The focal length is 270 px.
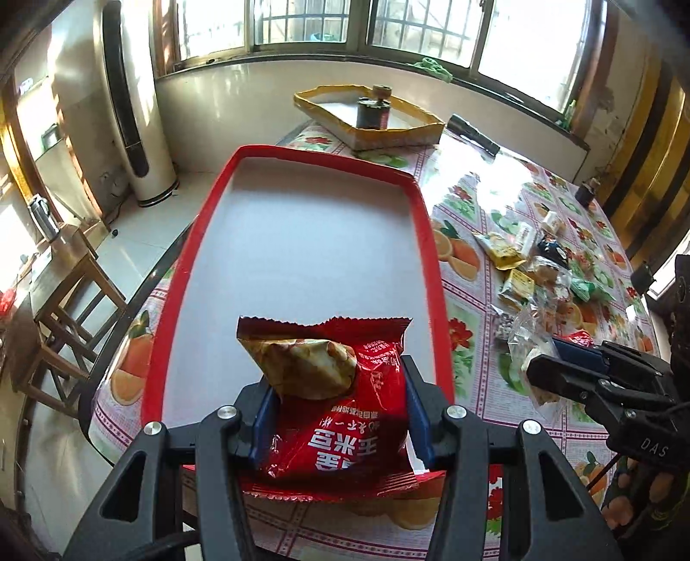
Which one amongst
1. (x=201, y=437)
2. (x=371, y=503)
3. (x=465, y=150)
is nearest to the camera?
(x=201, y=437)

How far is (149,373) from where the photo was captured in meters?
0.12

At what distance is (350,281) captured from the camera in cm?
20.5

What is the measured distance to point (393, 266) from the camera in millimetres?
219

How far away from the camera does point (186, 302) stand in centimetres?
16.3

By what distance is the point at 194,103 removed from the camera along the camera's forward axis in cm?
110.5

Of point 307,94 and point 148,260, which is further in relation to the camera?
point 148,260

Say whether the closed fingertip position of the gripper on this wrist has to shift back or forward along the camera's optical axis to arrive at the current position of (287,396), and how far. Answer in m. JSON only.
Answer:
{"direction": "back", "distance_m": 0.041}

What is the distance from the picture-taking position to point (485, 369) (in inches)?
8.07

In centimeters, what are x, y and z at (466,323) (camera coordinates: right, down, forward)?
(11.3, 2.8, 22.3)

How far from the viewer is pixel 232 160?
0.21 meters

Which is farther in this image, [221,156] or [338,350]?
[221,156]

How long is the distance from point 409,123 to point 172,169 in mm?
1673

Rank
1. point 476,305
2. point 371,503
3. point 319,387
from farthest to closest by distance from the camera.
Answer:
point 476,305 → point 371,503 → point 319,387

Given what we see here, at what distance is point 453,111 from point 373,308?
4.100 feet

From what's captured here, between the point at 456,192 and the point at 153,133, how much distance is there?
5.489 feet

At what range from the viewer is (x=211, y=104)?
1.11 meters

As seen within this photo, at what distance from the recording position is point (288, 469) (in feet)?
0.24

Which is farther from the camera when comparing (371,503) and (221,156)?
(221,156)

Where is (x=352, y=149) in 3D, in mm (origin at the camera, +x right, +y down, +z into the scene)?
(14, -199, 332)

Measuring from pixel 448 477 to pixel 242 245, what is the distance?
7.86 inches

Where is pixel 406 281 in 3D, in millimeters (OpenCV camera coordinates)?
(52, -9, 213)

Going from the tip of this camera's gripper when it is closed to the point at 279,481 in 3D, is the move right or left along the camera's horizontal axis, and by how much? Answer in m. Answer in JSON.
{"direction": "left", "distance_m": 0.022}

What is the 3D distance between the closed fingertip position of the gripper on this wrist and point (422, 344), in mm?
81

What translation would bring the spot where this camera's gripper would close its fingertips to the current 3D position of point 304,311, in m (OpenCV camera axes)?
(-0.026, -0.022, 0.055)

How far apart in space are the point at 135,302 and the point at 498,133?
1.46 m

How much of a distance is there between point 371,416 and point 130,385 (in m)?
0.17
